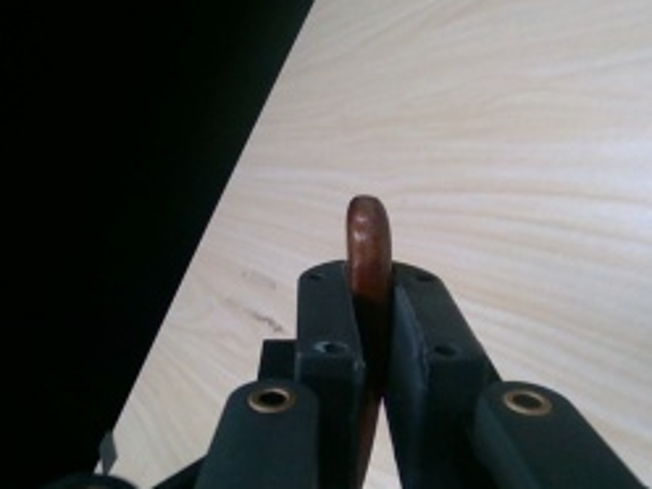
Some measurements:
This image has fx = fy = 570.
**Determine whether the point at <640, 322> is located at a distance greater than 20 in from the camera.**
Nope

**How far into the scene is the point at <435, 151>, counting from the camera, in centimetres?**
31.9

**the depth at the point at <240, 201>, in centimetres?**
50.2

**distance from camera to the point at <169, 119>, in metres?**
1.079

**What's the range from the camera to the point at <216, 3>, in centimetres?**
107.8

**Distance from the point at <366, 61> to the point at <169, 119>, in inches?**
29.0

